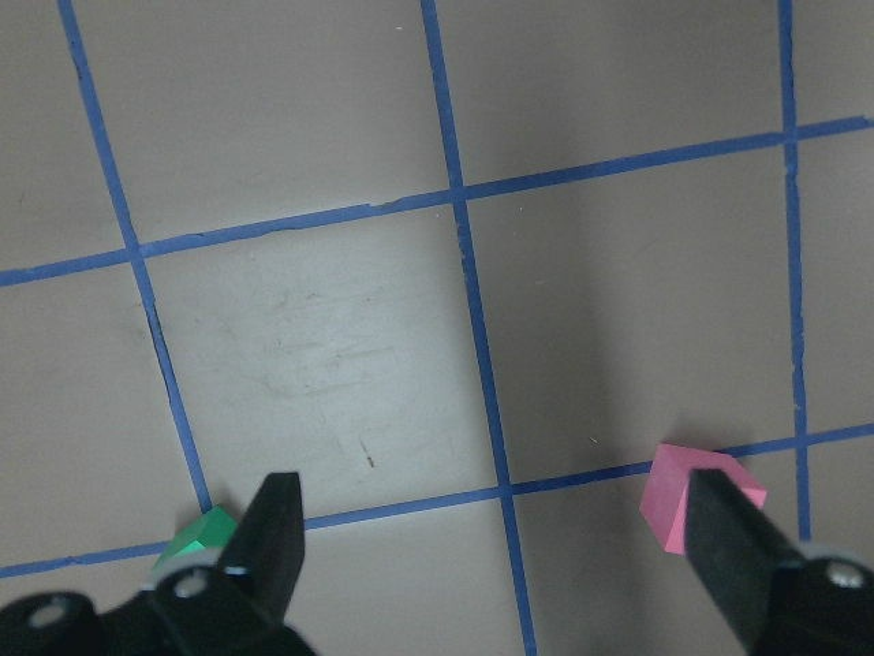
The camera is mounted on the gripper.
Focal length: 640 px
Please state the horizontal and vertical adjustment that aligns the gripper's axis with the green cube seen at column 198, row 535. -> Just 8 in left and 7 in down.
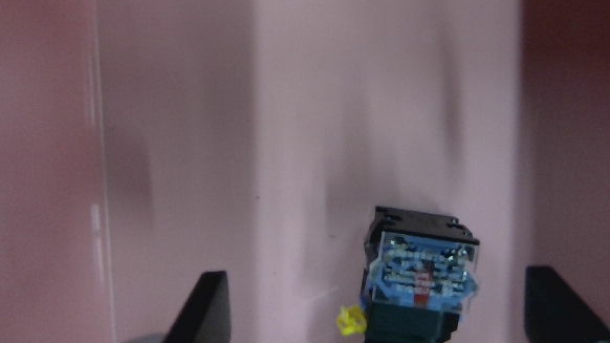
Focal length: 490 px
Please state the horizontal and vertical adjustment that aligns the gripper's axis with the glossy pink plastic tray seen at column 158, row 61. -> Just 3 in left and 3 in up.
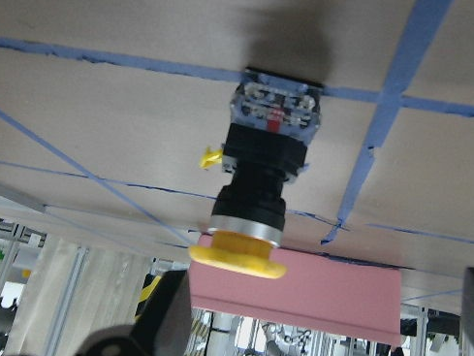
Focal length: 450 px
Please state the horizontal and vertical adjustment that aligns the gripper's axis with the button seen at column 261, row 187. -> Just 1 in left and 1 in up.
